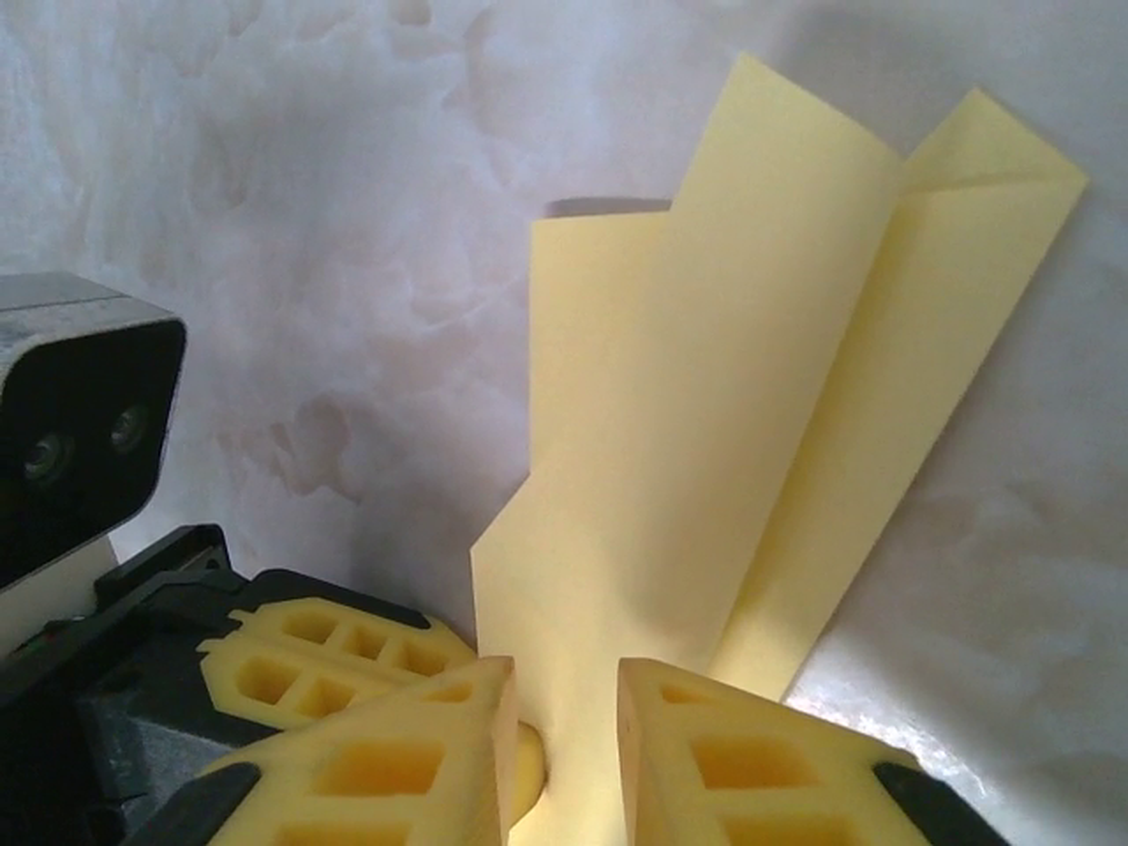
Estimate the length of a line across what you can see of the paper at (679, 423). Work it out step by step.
Actual size ≈ 11.8 cm
Opposite edges: (534, 723), (832, 109)
Size in the image = sqrt((832 - 534)^2 + (723 - 109)^2) = 682 px
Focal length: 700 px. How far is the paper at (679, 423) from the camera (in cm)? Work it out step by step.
Distance from the camera = focal length * actual size / size in the image = 700 * 11.8 / 682 = 12.1 cm
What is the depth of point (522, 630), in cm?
13.9
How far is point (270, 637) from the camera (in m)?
0.134
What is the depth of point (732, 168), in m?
0.099
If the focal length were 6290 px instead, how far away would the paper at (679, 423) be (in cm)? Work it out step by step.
Distance from the camera = focal length * actual size / size in the image = 6290 * 11.8 / 682 = 108.8 cm
